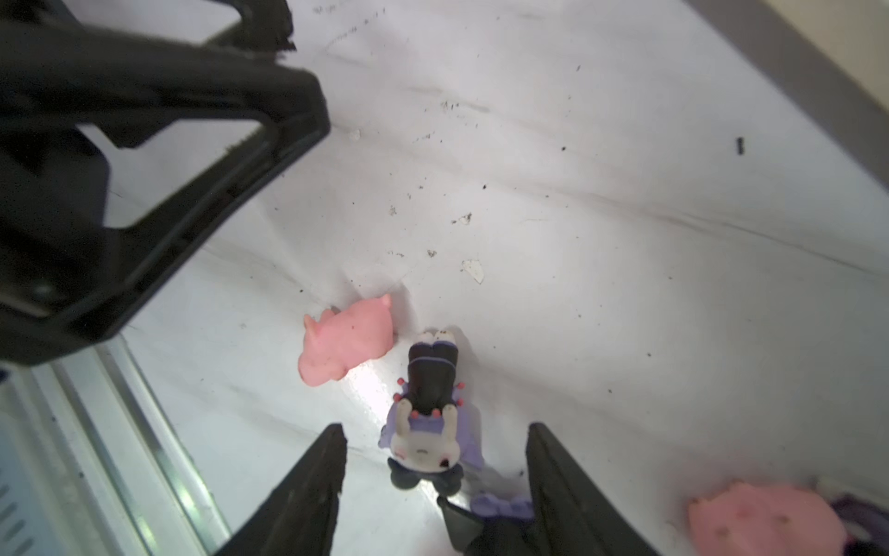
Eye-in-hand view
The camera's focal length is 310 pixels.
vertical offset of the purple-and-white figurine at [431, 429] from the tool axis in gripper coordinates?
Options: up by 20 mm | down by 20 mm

down by 20 mm

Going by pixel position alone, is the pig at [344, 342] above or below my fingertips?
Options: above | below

above

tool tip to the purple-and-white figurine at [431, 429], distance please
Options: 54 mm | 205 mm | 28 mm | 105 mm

28 mm

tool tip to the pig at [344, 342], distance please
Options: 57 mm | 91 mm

57 mm

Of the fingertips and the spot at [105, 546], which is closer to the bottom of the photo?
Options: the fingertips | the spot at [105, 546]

the spot at [105, 546]

